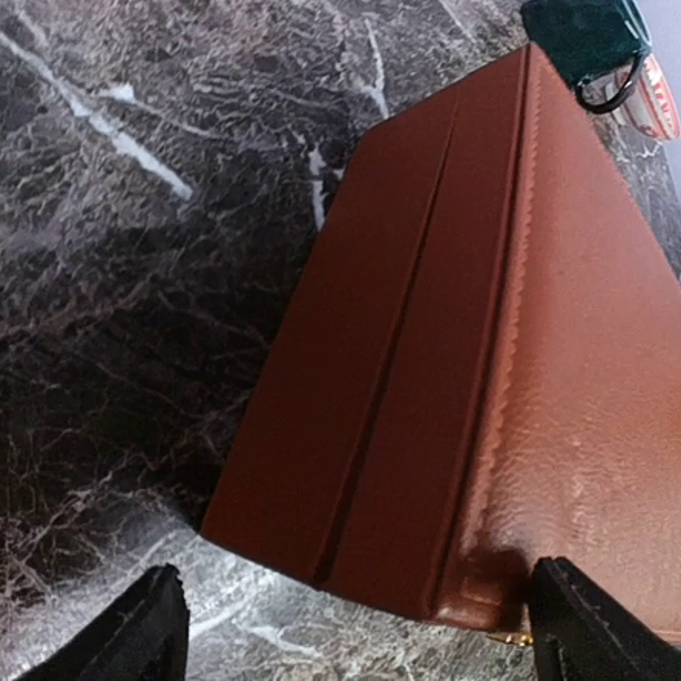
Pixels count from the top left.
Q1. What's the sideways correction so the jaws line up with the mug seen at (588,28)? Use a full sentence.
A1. For the fingers to line up with the mug seen at (588,28), the hand should shift 18.2 centimeters to the right.

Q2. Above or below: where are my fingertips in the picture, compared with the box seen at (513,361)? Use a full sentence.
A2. In the picture, the fingertips are below the box seen at (513,361).

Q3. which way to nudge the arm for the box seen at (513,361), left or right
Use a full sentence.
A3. With respect to the fingers, the box seen at (513,361) is located on the right.

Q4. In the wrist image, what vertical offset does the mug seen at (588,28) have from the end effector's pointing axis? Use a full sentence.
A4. The gripper's vertical error to the mug seen at (588,28), expressed in its own frame, is 15.3 centimeters up.

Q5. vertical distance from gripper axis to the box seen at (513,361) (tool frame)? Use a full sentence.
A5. Aligning the fingers with the box seen at (513,361), as seen in the wrist camera, takes a vertical move of 3.7 centimeters up.

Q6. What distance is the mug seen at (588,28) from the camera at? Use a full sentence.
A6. The mug seen at (588,28) is at a depth of 33.6 centimeters.

